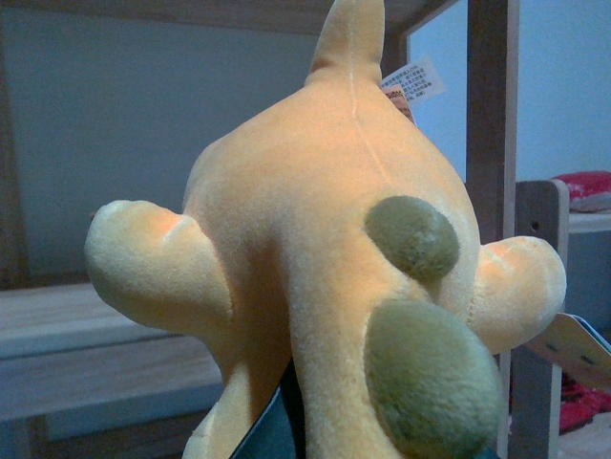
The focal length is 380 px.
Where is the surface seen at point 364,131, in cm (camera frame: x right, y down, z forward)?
(1.8, -3.1, 11.6)

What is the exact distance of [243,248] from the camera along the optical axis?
0.112 meters

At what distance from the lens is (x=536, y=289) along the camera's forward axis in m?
0.143

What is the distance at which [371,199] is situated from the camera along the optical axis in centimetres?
7.8

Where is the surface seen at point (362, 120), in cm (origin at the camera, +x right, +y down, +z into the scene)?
(1.9, -3.7, 12.4)

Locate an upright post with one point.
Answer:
[492,115]

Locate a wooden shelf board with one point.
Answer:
(87,355)

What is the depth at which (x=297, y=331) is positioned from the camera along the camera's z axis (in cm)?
7.3

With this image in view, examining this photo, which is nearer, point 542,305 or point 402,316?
point 402,316

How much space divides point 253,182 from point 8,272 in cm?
58.9

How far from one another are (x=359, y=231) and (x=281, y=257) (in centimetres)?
2.6

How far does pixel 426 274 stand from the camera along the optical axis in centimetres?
6.8

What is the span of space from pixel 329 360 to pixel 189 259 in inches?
2.70

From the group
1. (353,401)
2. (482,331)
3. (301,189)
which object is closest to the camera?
(353,401)

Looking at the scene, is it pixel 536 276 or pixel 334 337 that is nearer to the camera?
pixel 334 337

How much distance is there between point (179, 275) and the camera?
11.7 centimetres

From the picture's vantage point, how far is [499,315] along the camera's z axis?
0.136 m

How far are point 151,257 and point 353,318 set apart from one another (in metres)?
0.078

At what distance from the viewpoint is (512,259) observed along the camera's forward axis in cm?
14.8

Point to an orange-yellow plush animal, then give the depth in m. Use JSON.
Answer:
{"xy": [315, 249], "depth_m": 0.076}
